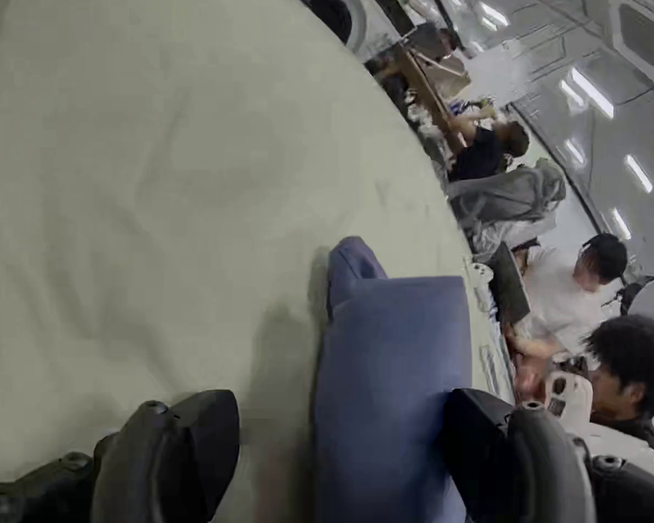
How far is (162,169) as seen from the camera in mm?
118

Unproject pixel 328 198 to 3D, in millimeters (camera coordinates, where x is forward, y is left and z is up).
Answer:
(238, -1, 48)

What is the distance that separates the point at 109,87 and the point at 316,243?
147mm

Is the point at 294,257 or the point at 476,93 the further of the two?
the point at 476,93

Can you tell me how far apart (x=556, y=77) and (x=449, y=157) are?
6.774 metres

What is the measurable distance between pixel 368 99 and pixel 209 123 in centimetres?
59.0

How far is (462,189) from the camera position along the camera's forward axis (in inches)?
59.40

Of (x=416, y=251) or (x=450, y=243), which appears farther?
(x=450, y=243)

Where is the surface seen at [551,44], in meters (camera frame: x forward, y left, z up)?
(4.387, -4.775, 4.645)

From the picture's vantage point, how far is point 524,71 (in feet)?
16.550

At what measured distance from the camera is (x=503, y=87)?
541.6 centimetres

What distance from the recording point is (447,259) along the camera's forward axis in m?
0.555

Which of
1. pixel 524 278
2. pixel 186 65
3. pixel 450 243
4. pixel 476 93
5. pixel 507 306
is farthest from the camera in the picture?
pixel 476 93

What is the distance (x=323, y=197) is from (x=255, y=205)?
8.1 centimetres

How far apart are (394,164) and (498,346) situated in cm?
53.7

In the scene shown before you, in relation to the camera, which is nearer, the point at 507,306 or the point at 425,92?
the point at 507,306

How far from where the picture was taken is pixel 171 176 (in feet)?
0.396

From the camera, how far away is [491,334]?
2.204 ft

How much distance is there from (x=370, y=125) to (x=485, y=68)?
7.019m

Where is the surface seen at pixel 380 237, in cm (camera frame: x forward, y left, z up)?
(29.7, -5.2, 2.3)

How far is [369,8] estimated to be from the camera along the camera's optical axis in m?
0.991

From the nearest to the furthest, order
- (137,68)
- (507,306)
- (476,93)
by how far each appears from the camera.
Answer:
(137,68)
(507,306)
(476,93)

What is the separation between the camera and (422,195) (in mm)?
612
